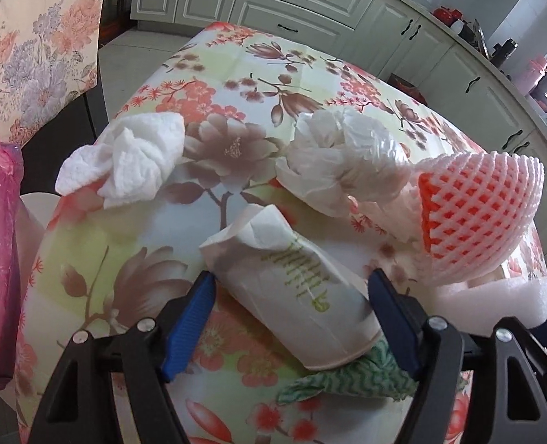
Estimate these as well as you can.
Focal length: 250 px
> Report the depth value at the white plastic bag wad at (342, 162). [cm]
Around 13.5 centimetres.
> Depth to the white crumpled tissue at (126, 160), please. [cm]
Estimated at 11.0 centimetres.
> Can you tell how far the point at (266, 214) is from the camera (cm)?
Around 10.7 centimetres.
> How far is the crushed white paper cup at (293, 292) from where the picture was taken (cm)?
About 10.8 centimetres from the camera.
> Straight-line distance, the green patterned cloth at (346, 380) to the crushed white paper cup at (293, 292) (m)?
~0.058 metres
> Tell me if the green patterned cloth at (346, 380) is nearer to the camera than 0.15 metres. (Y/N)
Y
